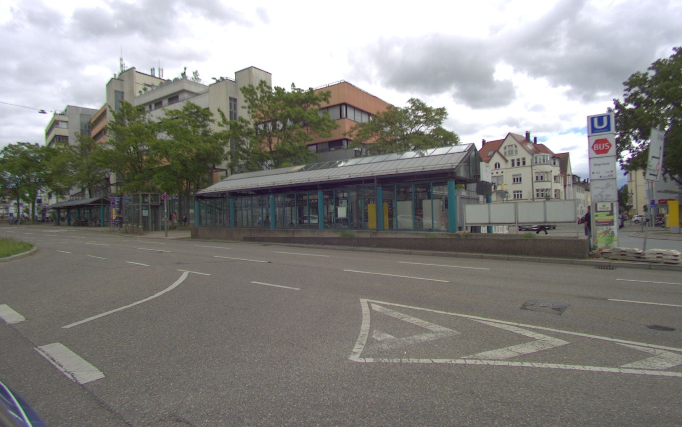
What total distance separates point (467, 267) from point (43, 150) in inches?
2982

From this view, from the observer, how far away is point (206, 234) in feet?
85.3

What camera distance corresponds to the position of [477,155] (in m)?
20.2

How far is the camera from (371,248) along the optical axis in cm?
1729

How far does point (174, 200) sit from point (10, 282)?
36.6 meters

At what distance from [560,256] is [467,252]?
3.04m

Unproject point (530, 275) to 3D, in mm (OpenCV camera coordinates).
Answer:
(4603, 1459, 9718)

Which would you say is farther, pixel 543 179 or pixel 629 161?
pixel 543 179

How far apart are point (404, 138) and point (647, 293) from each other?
23.9 m

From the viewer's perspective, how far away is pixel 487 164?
19.8m

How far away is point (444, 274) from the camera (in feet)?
32.1

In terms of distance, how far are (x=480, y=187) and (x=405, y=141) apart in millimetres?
9508

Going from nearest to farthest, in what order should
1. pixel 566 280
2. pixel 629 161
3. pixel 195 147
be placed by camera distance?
pixel 566 280, pixel 195 147, pixel 629 161

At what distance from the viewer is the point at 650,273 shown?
34.3 ft

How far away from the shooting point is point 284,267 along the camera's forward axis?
1046 centimetres

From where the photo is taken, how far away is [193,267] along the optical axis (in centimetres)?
997

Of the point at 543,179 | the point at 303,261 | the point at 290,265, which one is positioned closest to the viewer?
the point at 290,265

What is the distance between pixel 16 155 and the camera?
5940 cm

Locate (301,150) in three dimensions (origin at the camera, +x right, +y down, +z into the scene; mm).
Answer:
(-3446, -5354, 34074)

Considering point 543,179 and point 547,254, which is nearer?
point 547,254

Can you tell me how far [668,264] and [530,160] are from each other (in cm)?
7015

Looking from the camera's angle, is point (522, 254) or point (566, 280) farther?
point (522, 254)

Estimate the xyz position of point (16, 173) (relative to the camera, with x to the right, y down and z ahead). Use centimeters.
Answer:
(-5021, -597, 5920)
